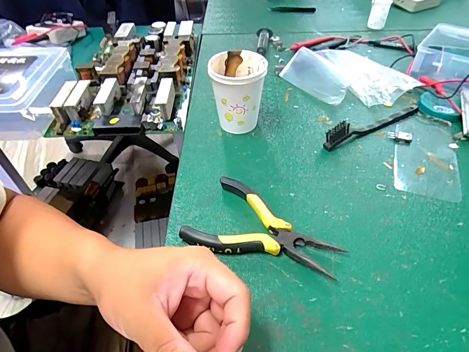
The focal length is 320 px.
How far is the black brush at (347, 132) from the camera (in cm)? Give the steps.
Edge pixels: (323, 145), (416, 105)
Physical size across the line of sight ≈ 13.6 cm
Apparent size = √((416 − 323)² + (145 − 105)²) = 101 px
Distance = focal length × physical size ÷ apparent size = 320 × 13.6 ÷ 101 = 43.1 cm
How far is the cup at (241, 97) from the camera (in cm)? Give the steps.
Edge pixels: (242, 49), (241, 134)
Physical size across the line of sight ≈ 11.3 cm
Apparent size = √((242 − 241)² + (134 − 49)²) = 85 px
Distance = focal length × physical size ÷ apparent size = 320 × 11.3 ÷ 85 = 42.5 cm
